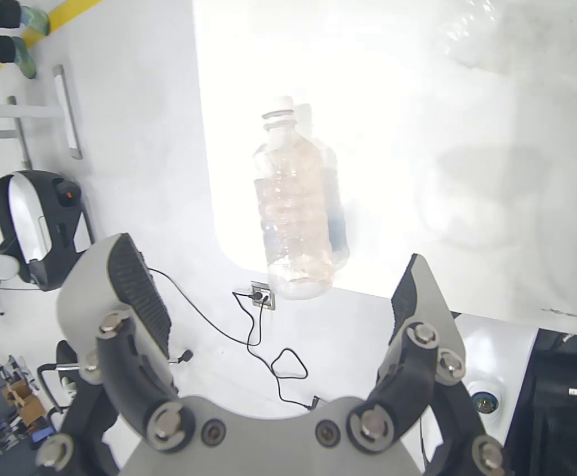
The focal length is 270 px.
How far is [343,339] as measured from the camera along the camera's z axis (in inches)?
41.23

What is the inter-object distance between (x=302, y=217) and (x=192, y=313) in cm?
130.3

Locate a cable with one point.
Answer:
(259, 332)

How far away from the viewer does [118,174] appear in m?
1.313

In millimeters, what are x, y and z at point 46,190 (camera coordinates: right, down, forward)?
(-1291, -258, 1325)

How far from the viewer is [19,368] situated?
11.035 feet

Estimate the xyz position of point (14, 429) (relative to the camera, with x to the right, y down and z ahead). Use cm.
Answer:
(-421.2, 295.2, 350.0)

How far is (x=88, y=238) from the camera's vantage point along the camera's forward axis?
5.017 ft

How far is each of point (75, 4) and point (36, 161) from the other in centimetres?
102.0

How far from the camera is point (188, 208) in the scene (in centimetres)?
118.5

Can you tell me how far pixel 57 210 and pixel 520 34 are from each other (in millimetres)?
1831

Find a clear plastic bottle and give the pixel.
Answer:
[294, 207]

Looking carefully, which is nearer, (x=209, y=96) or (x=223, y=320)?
(x=209, y=96)

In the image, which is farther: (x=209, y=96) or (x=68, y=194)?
(x=68, y=194)

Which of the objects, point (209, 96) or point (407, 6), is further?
point (209, 96)

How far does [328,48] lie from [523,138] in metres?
0.170

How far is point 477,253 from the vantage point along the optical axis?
0.232 m

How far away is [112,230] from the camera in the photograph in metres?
1.464

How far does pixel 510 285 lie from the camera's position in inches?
8.94
